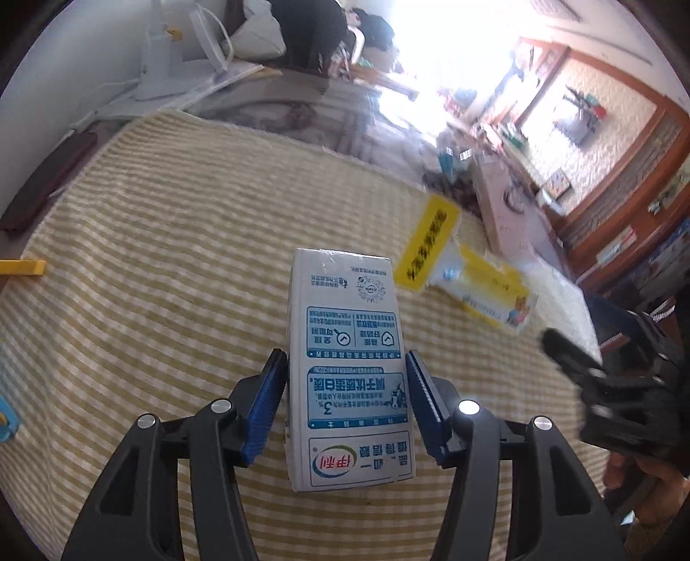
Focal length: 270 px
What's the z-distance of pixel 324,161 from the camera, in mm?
254 millimetres.
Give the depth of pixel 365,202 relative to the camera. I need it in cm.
23.7 centimetres.
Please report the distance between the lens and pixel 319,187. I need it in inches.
9.0 inches.
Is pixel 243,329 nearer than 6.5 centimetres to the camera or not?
No.
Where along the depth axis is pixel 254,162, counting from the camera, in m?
0.221 metres.
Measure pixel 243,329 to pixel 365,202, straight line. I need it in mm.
160 millimetres.
